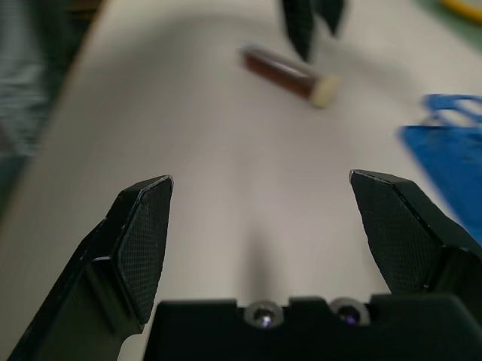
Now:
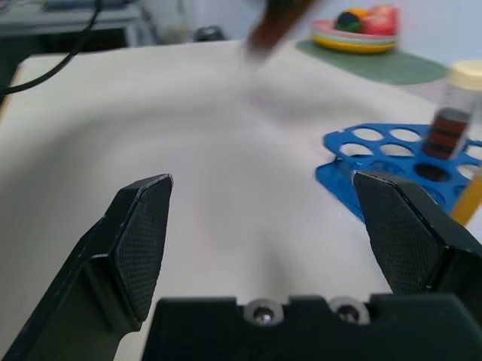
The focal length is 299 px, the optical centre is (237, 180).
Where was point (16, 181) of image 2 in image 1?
[124, 54]
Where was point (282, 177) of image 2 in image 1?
[368, 131]
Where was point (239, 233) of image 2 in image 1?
[316, 165]
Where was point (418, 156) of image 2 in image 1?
out of view
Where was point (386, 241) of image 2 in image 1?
on the gripper
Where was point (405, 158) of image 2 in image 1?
out of view
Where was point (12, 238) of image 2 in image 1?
[118, 101]
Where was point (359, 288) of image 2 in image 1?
hidden
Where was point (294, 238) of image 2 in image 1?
hidden
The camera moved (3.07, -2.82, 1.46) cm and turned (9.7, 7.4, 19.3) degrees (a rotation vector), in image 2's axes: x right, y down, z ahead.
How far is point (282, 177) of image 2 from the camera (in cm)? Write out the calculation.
Match in image 1: (368, 131)
Lens distortion: small
Corrected for the turn = (368, 131) rotated by (-9.7, -7.4, -19.3) degrees = (309, 151)
Shift in x = 309 - 282 = 27 px
Pixels from centre = 309 - 237 = 72 px
Depth = (focal length · move right - pixels from centre · move ahead) / shift = (299 · 3.07 - 72 · 1.46) / 27 = (917.93 - 105.12) / 27 = 812.81 / 27 = 30.1 cm
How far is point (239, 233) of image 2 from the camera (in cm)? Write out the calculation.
Match in image 1: (316, 165)
Lens distortion: small
Corrected for the turn = (316, 165) rotated by (-9.7, -7.4, -19.3) degrees = (276, 196)
Shift in x = 276 - 239 = 37 px
Pixels from centre = 276 - 237 = 39 px
Depth = (focal length · move right - pixels from centre · move ahead) / shift = (299 · 3.07 - 39 · 1.46) / 37 = (917.93 - 56.94) / 37 = 860.99 / 37 = 23.3 cm
